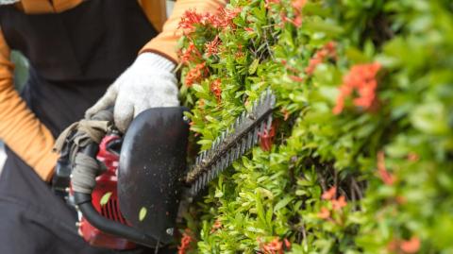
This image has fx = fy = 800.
[request] Distance of the white work glove from the lens?
[reply] The distance from the camera to the white work glove is 1.56m.
[request] Has the hedge trimmer got more than 2.2m of space between it and the camera? Reply YES or NO.
[reply] NO
[request] closer to camera: the surface at (322, 116) or the red engine housing?
[reply] The surface at (322, 116) and the red engine housing differ in depth, and the closer of them is the surface at (322, 116).
[request] Find the depth of the red flower cluster near (209, 19).
[reply] The distance between the lens and the red flower cluster near (209, 19) is 1.47m.
[request] How far from the red flower cluster near (209, 19) is the white work glove near (140, 90)?
[reply] As the crow flies, the white work glove near (140, 90) to the red flower cluster near (209, 19) is 0.21m.
[request] Which one is closer to the lens, the surface at (420, 47) or the surface at (284, 95), in this image?
[reply] Between the surface at (420, 47) and the surface at (284, 95), the one closer to the camera is the surface at (420, 47).
